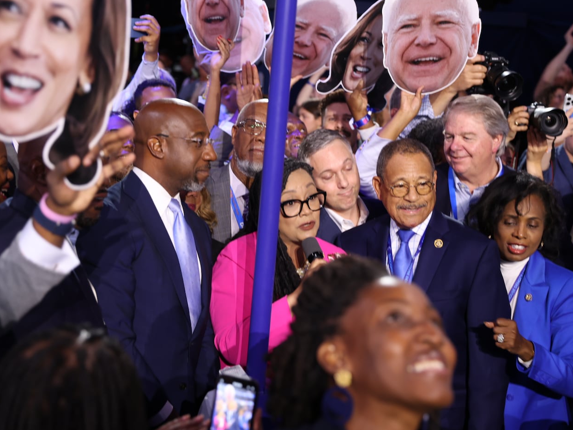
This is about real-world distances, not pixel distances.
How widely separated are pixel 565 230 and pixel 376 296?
7.73ft

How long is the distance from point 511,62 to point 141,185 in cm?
602

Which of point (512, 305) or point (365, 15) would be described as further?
point (365, 15)

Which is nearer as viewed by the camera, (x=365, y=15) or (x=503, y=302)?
(x=503, y=302)

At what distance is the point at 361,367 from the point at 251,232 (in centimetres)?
144

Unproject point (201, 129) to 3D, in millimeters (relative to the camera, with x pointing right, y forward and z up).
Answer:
(-345, 2996, 349)

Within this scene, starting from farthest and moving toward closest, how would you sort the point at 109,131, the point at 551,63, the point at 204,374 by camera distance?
the point at 551,63
the point at 204,374
the point at 109,131

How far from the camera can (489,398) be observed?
2.84 meters

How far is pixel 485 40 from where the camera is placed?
297 inches

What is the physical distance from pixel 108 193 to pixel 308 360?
1.30 m

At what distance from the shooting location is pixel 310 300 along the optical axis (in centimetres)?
187

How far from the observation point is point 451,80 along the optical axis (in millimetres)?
3787

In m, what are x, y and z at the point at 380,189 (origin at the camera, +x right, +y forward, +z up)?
(0.42, 3.33, 0.12)

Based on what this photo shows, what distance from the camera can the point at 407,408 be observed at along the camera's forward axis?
1.72m

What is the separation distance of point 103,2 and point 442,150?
2.76 m

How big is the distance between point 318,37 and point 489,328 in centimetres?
198

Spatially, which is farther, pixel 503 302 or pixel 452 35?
pixel 452 35

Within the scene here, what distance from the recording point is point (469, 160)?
3951 millimetres

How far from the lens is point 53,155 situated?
6.43 ft

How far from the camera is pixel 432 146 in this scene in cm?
440

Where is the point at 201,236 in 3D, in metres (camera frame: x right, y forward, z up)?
(-0.34, 2.96, -0.09)

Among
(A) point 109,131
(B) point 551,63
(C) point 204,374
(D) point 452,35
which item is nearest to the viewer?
(A) point 109,131

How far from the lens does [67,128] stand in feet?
6.54
